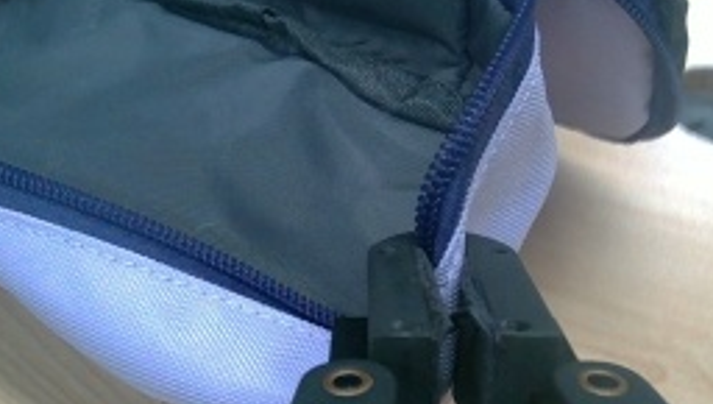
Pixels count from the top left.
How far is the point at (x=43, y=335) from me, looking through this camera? Approximately 0.201 meters.
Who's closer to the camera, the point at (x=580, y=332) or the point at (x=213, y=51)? The point at (x=580, y=332).
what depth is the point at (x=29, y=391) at Approximately 0.188 meters.
